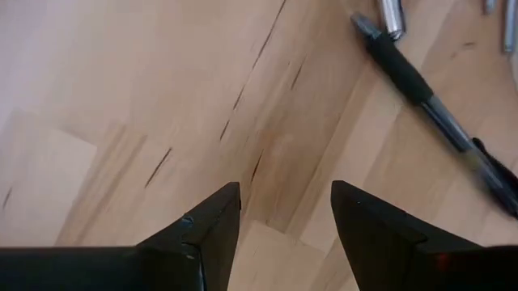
### Is the target, the pen at x=498, y=179, left or right of where the fingers are?
right

### Tell me the distance from the viewpoint to the pen at x=498, y=179.
roughly 14 centimeters

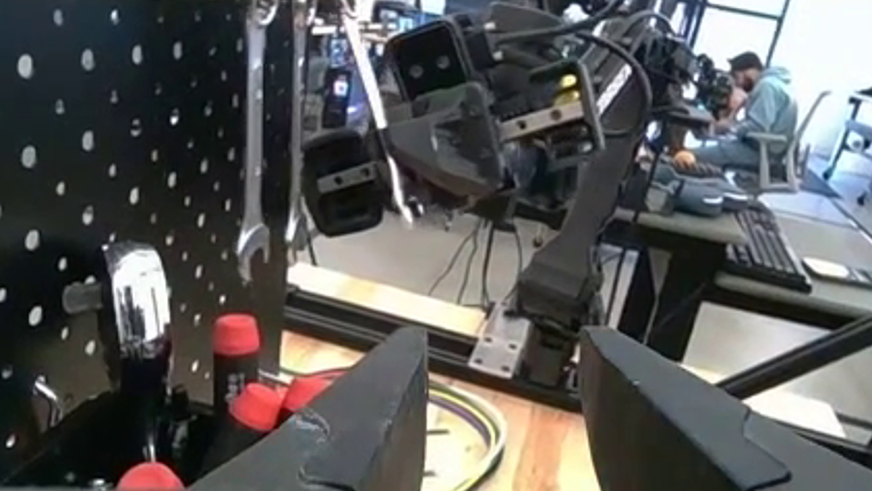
### Is the target, the wrench at x=253, y=237, left or right of where the fingers are?
left

### Tell me the distance from the viewpoint to the wrench at x=253, y=237.
roughly 37 centimeters

